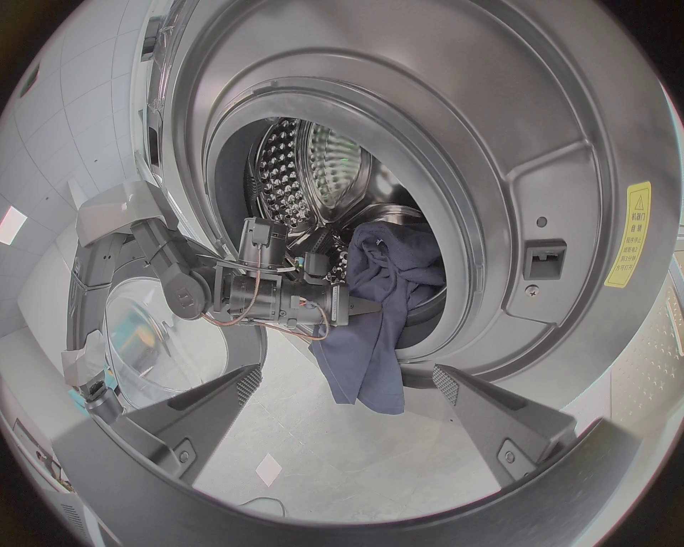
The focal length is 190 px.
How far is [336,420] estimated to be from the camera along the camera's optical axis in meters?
0.46

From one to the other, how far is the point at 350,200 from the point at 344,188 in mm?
35

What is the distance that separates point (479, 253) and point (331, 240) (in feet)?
1.44

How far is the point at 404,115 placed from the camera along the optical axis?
0.06m

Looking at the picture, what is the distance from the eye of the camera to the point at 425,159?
0.07 m

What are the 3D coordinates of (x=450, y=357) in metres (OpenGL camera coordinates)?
(0.107, -0.085, -0.159)

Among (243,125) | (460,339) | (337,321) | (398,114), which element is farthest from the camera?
(337,321)

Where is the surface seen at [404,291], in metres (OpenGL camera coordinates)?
(0.084, -0.026, -0.245)

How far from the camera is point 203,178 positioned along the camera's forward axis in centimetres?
18.4

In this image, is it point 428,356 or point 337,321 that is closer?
point 428,356

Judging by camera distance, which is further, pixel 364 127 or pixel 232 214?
pixel 232 214

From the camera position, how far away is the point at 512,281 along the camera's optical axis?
0.08 metres

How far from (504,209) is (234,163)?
239 mm

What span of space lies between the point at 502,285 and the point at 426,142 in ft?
0.29

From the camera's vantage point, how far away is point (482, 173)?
0.06 metres

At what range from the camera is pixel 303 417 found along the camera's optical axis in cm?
50.3

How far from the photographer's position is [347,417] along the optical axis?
454 mm
